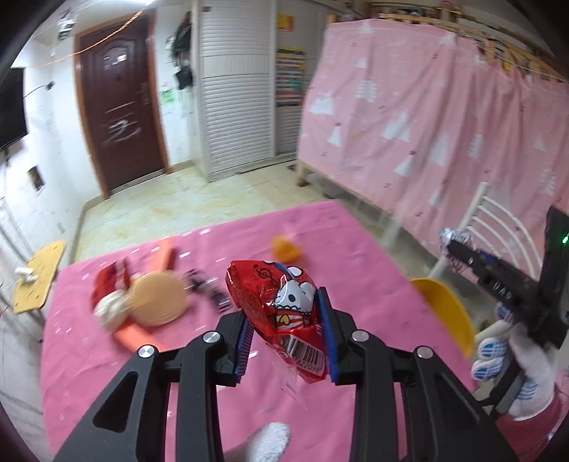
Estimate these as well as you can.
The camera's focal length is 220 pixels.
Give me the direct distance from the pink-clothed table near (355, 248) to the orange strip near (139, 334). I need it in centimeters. 30.9 centimeters
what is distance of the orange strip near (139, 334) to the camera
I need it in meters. 0.179 meters
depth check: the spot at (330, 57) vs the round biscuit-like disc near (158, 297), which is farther The spot at (330, 57)
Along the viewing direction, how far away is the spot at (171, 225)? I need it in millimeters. 1490 millimeters
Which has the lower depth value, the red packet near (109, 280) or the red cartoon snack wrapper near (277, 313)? The red cartoon snack wrapper
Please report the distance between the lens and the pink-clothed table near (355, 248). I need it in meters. 0.319 meters
